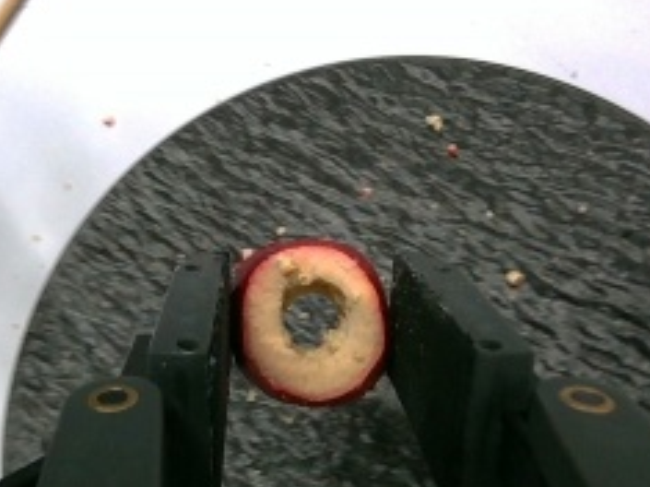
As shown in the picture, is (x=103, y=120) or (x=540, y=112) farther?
(x=103, y=120)

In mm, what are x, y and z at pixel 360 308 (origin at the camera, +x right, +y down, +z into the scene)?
(5, 9, 85)

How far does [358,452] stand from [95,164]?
153 mm

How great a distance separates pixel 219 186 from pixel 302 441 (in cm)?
8.5

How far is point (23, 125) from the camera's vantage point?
0.254 meters

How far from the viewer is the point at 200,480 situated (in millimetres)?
71

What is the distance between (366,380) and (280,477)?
0.091 metres

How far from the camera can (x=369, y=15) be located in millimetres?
234

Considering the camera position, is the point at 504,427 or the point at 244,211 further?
the point at 244,211

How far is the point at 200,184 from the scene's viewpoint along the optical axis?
0.647ft

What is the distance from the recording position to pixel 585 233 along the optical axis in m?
0.166

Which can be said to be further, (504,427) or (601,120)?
(601,120)

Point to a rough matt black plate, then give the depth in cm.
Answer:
(629,269), 15.9 cm

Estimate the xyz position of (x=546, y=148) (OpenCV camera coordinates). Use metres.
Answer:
(0.061, -0.026, 0.175)

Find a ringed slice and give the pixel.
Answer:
(311, 325)

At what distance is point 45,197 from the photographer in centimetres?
23.3

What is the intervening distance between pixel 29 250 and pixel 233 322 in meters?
0.169

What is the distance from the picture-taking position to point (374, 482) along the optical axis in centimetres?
15.7

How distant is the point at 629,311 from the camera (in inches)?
6.16
